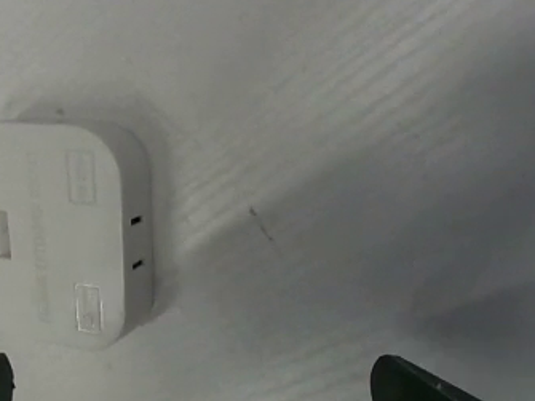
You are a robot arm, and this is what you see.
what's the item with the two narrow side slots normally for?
plugging in electrical devices

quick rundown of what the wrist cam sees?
A white, rounded electrical adapter with two narrow slots in its side sits at the left, partly cut off by the frame. It's on a pale, streaky surface with a small dark mark near the middle and shadow to the right. Black gripper tips show at the bottom edge.

distance from fingertips to the white plug near (64, 230)? Measure in m.
0.056

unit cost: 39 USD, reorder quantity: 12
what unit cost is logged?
The logged unit cost is 39 USD.

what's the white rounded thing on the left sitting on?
a pale, streaky surface

